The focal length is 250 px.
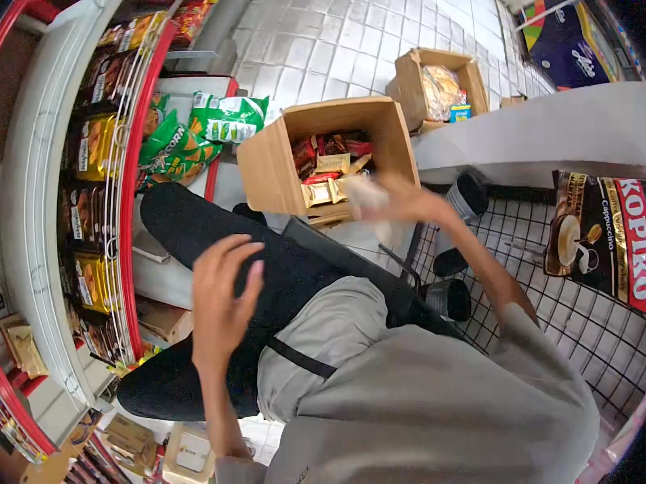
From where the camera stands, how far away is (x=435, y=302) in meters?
0.648

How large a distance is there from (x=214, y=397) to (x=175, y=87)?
1.023 meters

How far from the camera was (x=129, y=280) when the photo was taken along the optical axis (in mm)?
446

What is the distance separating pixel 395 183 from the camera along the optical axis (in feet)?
1.326

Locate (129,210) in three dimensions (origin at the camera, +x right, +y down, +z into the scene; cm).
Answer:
(-41.6, -6.9, 41.4)

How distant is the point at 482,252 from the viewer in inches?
12.82

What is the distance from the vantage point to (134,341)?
0.466m

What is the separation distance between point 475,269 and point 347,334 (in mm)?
242

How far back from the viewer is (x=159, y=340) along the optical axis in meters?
0.722

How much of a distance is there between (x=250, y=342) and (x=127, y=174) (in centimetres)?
45.1

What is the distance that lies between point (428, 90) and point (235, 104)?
0.679m

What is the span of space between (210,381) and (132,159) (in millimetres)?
458

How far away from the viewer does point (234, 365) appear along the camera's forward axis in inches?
19.01

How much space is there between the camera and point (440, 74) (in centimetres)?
72.1

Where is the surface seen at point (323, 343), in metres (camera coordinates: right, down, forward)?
(0.003, 0.176, 0.406)

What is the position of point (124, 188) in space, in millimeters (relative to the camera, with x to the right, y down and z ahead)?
(-415, -113, 391)

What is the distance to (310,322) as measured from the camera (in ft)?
1.424

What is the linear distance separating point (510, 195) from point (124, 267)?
3.171 feet
